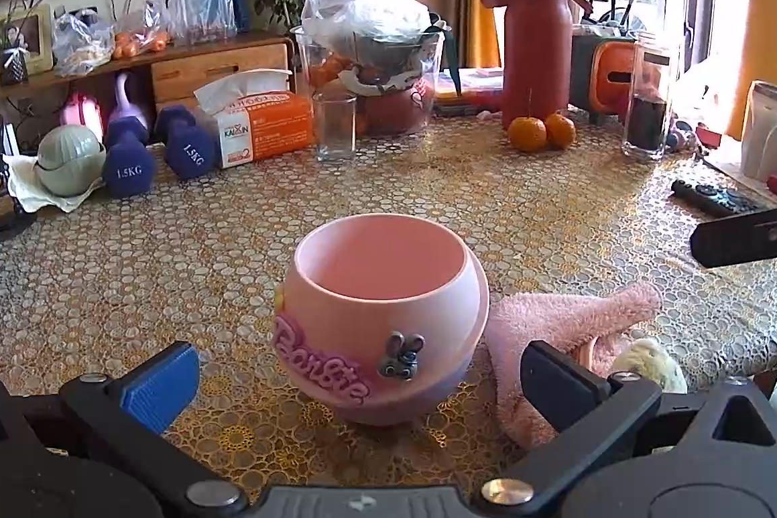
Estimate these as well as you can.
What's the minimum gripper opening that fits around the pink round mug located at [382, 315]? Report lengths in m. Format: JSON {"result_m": 0.094}
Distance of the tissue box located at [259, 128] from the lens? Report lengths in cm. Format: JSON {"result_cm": 61.4}
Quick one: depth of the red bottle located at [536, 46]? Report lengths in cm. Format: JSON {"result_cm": 64.3}
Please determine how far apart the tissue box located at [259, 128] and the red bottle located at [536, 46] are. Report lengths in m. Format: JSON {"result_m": 0.396}
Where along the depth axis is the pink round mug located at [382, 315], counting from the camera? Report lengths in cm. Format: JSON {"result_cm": 20.6}
